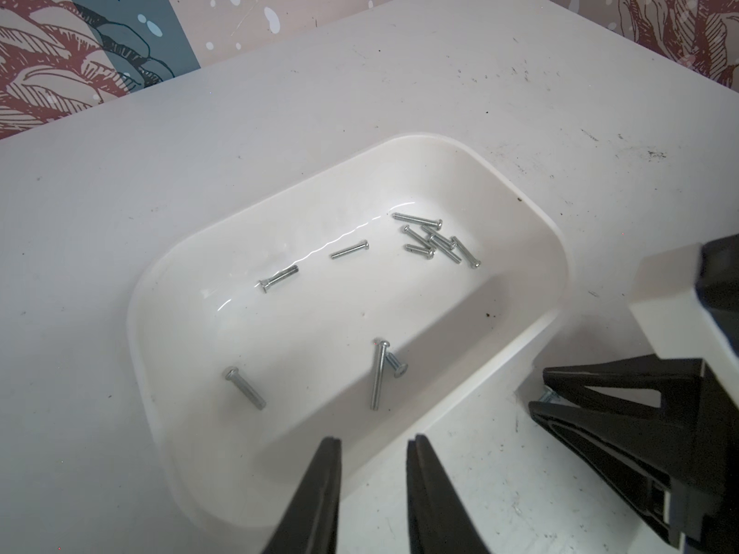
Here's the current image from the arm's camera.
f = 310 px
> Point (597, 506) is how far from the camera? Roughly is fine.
186 millimeters
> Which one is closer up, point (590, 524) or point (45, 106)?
point (590, 524)
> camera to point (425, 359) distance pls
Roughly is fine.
224 millimeters
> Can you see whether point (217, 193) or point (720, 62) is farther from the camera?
point (720, 62)
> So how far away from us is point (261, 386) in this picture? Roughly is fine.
216 millimeters
